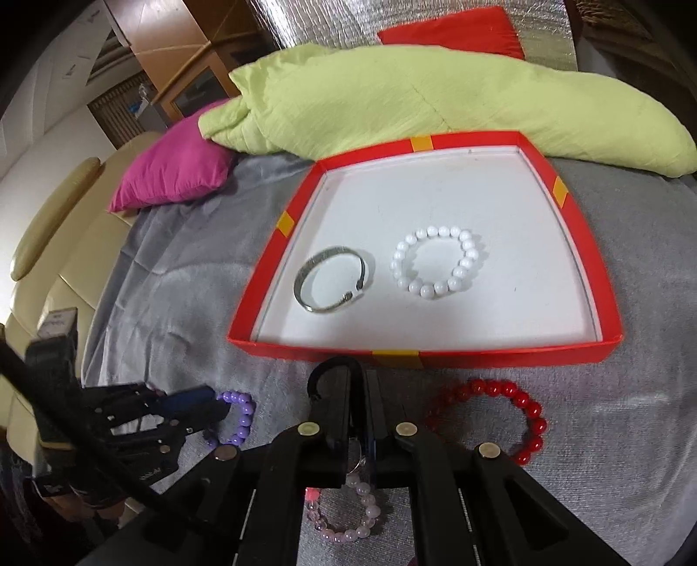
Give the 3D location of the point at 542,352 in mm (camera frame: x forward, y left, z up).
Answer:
(108, -94, -23)

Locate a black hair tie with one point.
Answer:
(325, 370)

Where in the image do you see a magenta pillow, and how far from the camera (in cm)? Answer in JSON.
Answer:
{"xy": [174, 170], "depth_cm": 44.3}

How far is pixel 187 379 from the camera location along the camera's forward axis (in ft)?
0.745

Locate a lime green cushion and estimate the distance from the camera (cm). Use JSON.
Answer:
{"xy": [436, 96], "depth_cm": 24.2}

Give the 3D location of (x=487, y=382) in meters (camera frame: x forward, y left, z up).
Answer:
(0.130, -0.074, -0.042)

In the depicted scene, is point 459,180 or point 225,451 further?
point 459,180

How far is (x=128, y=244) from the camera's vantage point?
51.0 cm

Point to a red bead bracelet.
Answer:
(529, 412)

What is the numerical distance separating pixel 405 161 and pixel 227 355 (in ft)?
0.959

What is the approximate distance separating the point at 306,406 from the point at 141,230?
705 mm

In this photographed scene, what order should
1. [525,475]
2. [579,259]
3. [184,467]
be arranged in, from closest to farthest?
1. [525,475]
2. [579,259]
3. [184,467]

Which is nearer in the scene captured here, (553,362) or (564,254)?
(553,362)

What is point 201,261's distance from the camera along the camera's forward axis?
35.4 cm

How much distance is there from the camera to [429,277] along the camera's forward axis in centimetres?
18.3

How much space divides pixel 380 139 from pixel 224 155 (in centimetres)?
35.2

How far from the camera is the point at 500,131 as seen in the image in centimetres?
22.5

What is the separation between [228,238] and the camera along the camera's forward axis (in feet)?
1.178

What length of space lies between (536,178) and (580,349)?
0.192 metres

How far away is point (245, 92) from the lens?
1.082 ft

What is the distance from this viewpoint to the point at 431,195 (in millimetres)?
235
